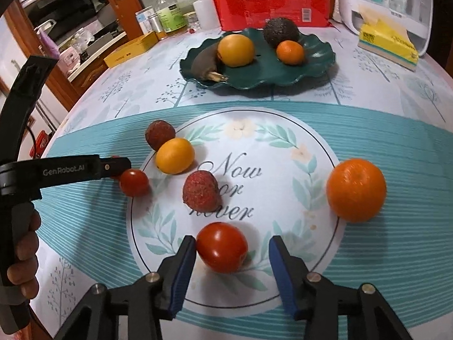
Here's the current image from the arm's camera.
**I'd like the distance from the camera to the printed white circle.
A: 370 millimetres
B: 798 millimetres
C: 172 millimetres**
C

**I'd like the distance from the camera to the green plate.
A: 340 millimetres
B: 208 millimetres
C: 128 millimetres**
B

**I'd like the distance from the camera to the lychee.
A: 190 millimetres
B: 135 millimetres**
B

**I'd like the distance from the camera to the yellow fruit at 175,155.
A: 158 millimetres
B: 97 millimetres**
A

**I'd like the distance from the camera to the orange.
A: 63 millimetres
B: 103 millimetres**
B

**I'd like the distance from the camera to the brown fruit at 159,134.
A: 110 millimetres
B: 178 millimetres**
B

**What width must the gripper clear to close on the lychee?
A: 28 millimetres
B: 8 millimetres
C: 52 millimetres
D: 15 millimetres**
A

